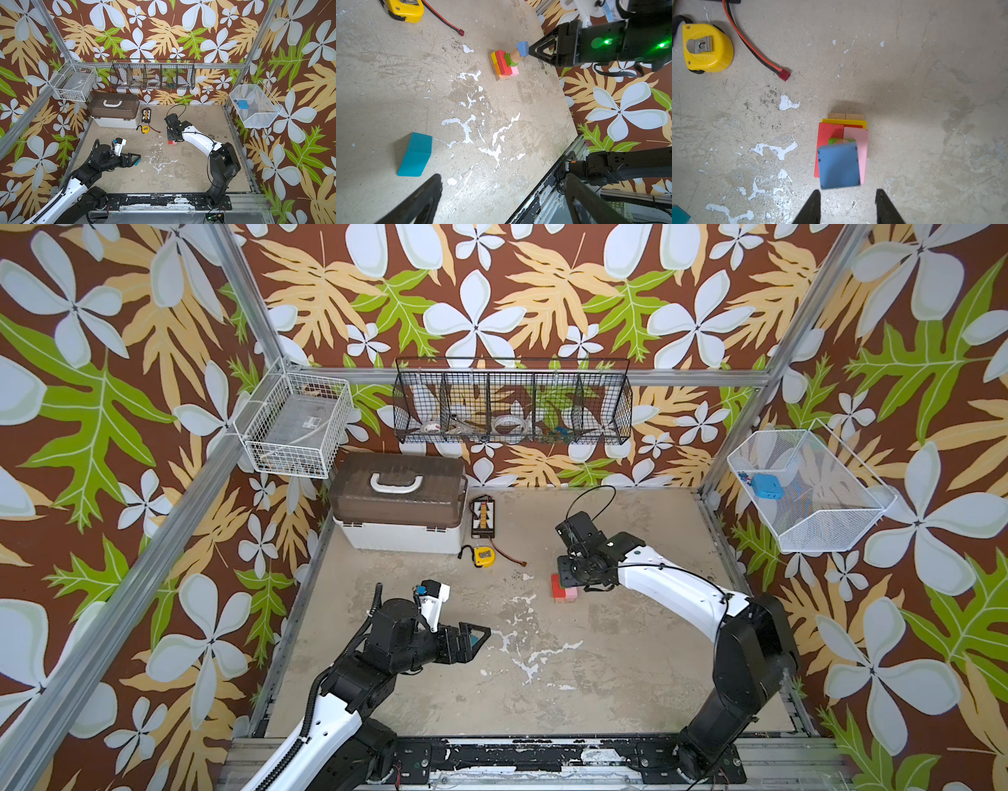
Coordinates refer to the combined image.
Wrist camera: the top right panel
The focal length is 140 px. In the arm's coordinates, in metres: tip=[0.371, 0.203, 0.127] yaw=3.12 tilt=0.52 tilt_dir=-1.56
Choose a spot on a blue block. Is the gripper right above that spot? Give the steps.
Blue block: at (838, 164)
Spot straight below the gripper: (846, 191)
Gap right in the picture ≈ -0.006 m
Gap up in the picture ≈ 0.018 m
Picture right, in the arm's axes = (cos(yaw), sin(yaw)) = (cos(3.12), sin(3.12)) = (-1.000, 0.022)
Picture up, in the arm's axes = (-sin(yaw), cos(yaw)) = (-0.022, -1.000)
Move = gap right × picture right + gap up × picture up = -0.006 × (-1.000, 0.022) + 0.018 × (-0.022, -1.000) = (0.006, -0.018) m
Target = tip + move = (0.371, 0.203) + (0.006, -0.018) = (0.377, 0.185) m
Distance to move = √(0.006² + (-0.018)²) = 0.019 m
Lined up (within 0.02 m)? 0.019 < 0.02, so yes
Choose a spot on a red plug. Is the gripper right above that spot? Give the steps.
Red plug: at (784, 75)
Spot straight below the gripper: (846, 191)
Gap right in the picture ≈ -0.090 m
Gap up in the picture ≈ 0.114 m
Picture right, in the arm's axes = (cos(yaw), sin(yaw)) = (cos(3.12), sin(3.12)) = (-1.000, 0.022)
Picture up, in the arm's axes = (-sin(yaw), cos(yaw)) = (-0.022, -1.000)
Move = gap right × picture right + gap up × picture up = -0.090 × (-1.000, 0.022) + 0.114 × (-0.022, -1.000) = (0.087, -0.116) m
Target = tip + move = (0.371, 0.203) + (0.087, -0.116) = (0.458, 0.087) m
Distance to move = √(0.087² + (-0.116)²) = 0.145 m
Lined up (within 0.02 m)? 0.145 ≥ 0.02, so no
